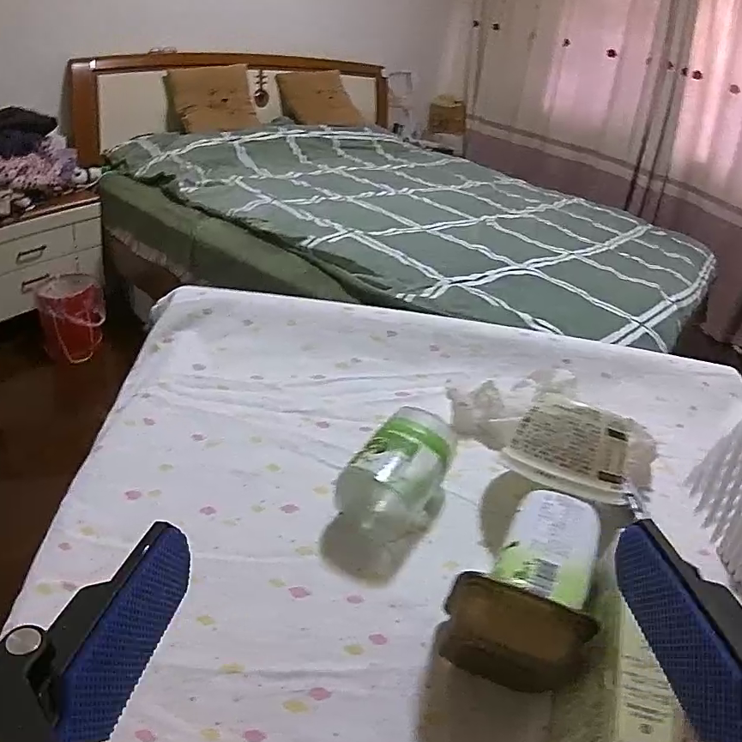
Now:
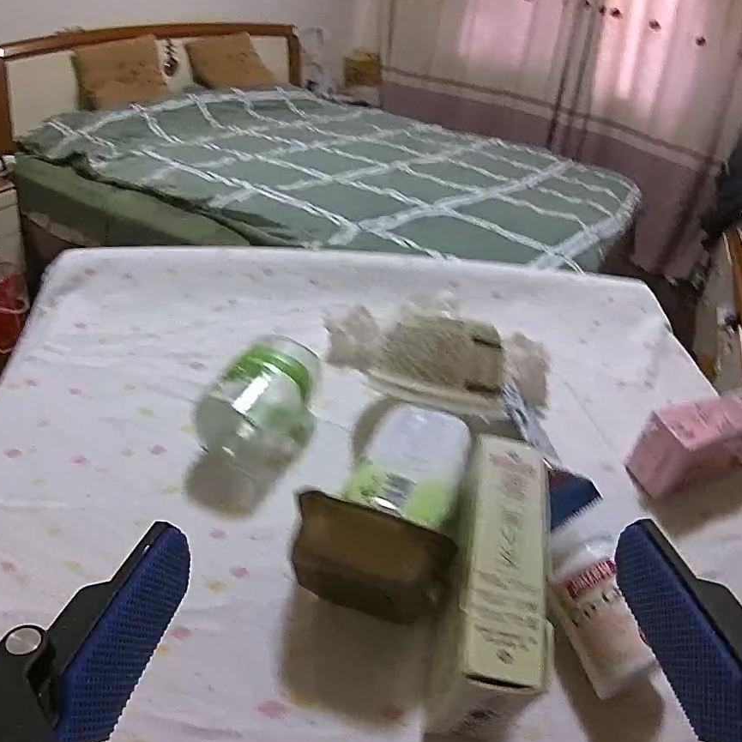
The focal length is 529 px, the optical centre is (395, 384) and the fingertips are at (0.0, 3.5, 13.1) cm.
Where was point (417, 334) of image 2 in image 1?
[557, 422]
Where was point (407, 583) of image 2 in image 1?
[554, 661]
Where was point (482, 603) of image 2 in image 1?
[630, 683]
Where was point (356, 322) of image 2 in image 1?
[484, 397]
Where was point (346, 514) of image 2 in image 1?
[505, 596]
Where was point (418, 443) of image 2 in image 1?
[557, 528]
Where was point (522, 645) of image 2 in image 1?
[658, 719]
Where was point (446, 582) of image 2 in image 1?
[584, 659]
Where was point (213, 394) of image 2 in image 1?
[356, 462]
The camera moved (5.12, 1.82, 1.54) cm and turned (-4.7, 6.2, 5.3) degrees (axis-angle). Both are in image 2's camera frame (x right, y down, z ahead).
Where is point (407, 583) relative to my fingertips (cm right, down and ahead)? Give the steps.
In image 1: (554, 661)
Lens distortion: too large to triangulate
Depth by eye ~ 19.0 cm
Right of the camera ~ 0.5 cm
Down from the camera ~ 7.5 cm
From the fingertips = (right, down, depth) - fingertips = (0.5, 7.5, 19.0) - (0.0, 3.5, 13.1) = (0.5, 4.0, 5.9) cm
Is that point where the fingertips would close? no
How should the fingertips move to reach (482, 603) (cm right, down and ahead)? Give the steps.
In image 1: (630, 683)
Lens distortion: too large to triangulate
Depth by eye ~ 16.8 cm
Right of the camera ~ 3.0 cm
Down from the camera ~ 7.5 cm
From the fingertips = (right, down, depth) - fingertips = (3.0, 7.5, 16.8) - (0.0, 3.5, 13.1) = (3.0, 4.0, 3.7) cm
Is that point where the fingertips would close? no
